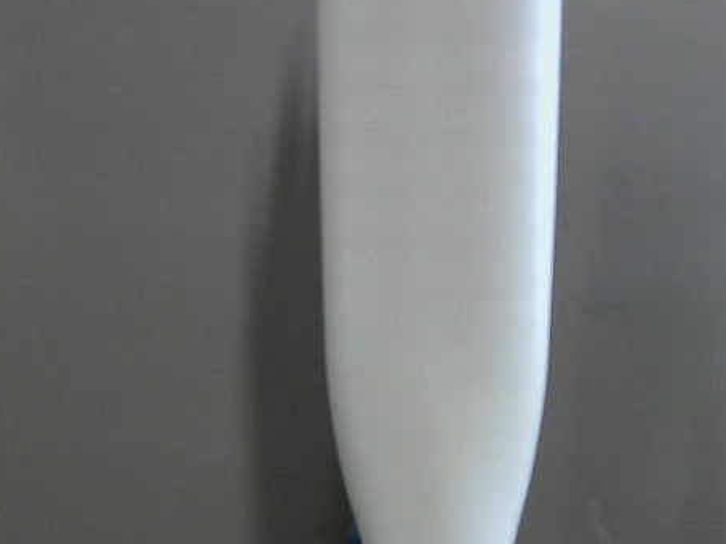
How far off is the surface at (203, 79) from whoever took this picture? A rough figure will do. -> 0.24 meters
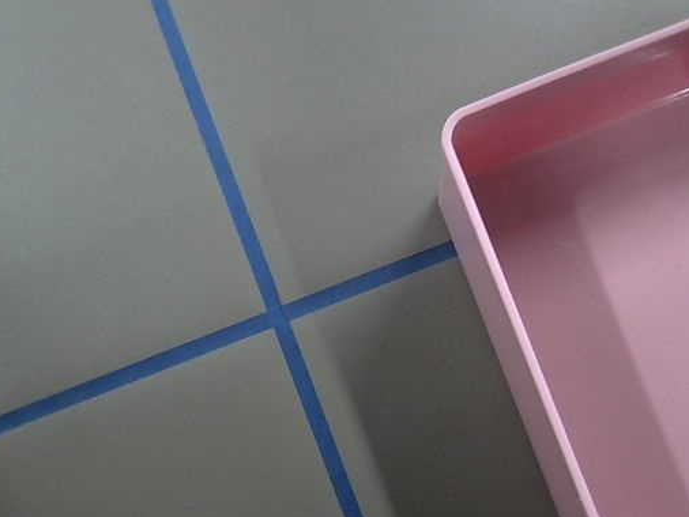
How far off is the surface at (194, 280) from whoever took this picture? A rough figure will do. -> 0.37 meters
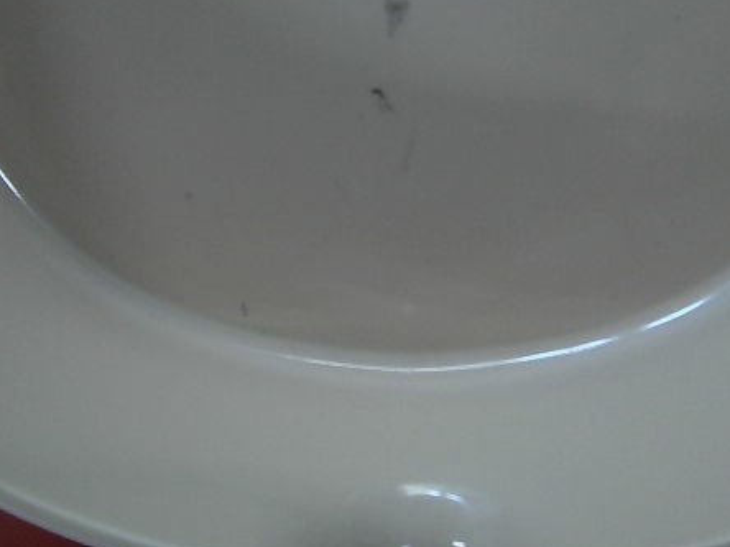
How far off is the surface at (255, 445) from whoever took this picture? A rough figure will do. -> 0.13 meters
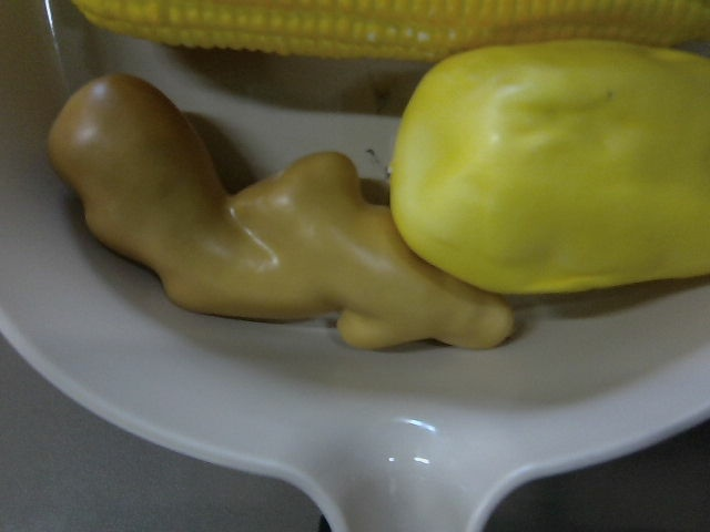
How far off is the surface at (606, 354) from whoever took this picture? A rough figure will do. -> 0.13 meters
